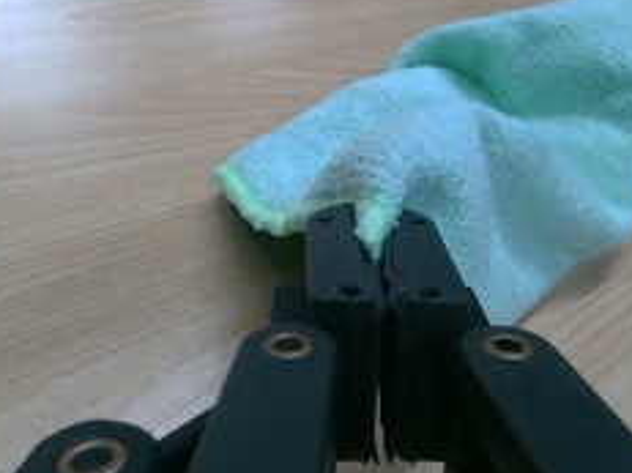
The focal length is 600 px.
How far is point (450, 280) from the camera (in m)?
0.09
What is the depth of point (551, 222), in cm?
20.3
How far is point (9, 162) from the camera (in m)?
0.19
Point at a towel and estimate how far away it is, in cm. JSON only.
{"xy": [504, 135], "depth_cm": 18.5}
